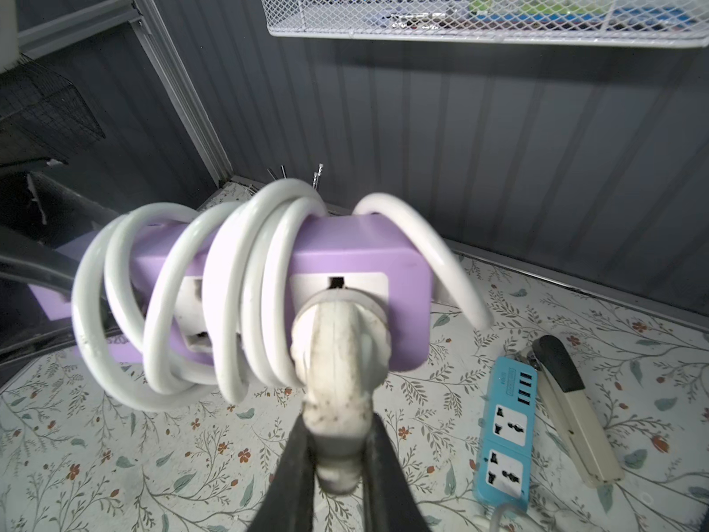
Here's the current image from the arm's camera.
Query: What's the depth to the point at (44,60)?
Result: 47.5 cm.
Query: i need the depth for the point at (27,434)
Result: Roughly 45.5 cm from the viewpoint.
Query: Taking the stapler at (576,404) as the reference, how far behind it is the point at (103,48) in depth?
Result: It's 18.4 cm deeper.
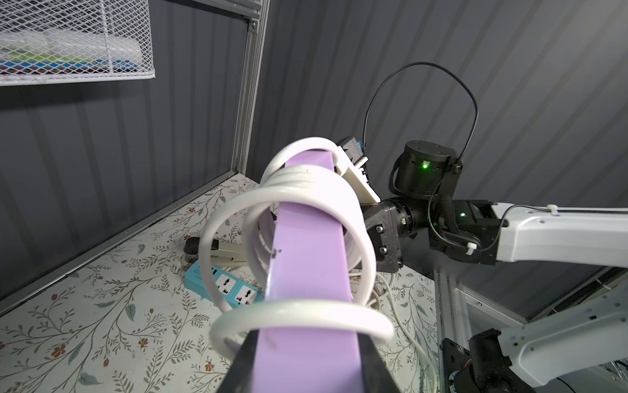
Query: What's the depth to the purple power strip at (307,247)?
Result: 9.6 cm.
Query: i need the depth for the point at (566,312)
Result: Roughly 35.9 cm from the viewpoint.
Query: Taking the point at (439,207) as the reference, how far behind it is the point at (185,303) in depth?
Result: It's 12.5 cm deeper.
